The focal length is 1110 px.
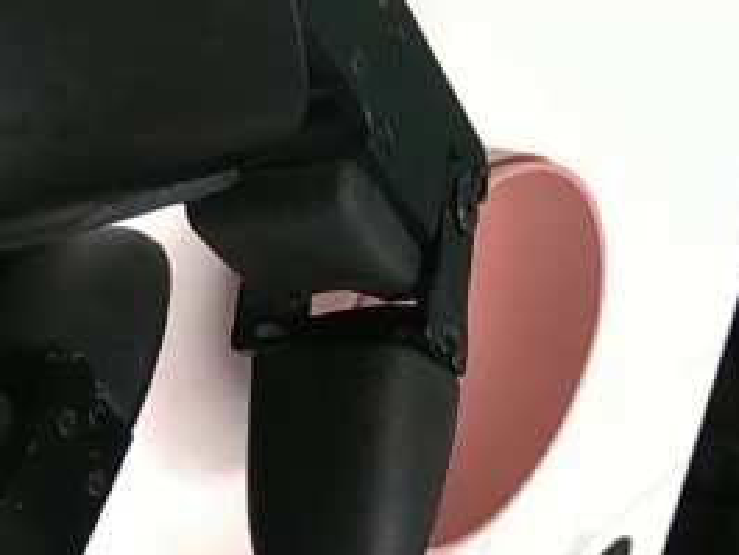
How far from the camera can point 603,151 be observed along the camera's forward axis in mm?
467

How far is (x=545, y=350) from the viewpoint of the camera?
15.50 inches

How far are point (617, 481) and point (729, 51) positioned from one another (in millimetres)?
256

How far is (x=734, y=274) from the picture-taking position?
2.098ft

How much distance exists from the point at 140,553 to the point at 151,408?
2.24 inches

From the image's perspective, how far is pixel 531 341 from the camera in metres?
0.390

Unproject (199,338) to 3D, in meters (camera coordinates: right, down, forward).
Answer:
(-0.051, 0.019, 0.333)

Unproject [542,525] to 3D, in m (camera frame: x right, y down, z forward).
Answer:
(0.094, 0.135, 0.594)

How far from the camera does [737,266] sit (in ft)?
2.087

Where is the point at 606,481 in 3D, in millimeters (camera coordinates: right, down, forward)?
(137, 118, 634)

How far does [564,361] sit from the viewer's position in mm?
397

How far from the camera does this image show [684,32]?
1.552ft

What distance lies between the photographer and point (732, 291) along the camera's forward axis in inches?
25.48

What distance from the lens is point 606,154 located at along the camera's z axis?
470 millimetres
